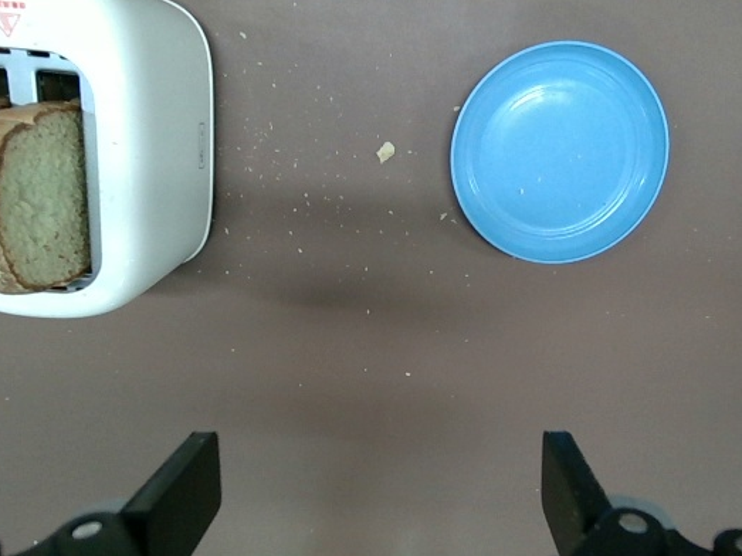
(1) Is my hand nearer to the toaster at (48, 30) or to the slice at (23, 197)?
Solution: The slice
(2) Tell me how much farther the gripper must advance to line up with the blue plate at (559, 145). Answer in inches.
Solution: About 13.8 in
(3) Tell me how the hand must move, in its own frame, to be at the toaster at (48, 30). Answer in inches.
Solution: Left 8.0 in, up 6.6 in and forward 6.5 in
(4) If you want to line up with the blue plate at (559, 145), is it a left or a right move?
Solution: Right
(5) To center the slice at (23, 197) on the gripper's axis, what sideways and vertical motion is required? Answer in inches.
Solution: Left 8.1 in and up 2.8 in
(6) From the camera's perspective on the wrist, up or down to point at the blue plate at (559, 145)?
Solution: Up
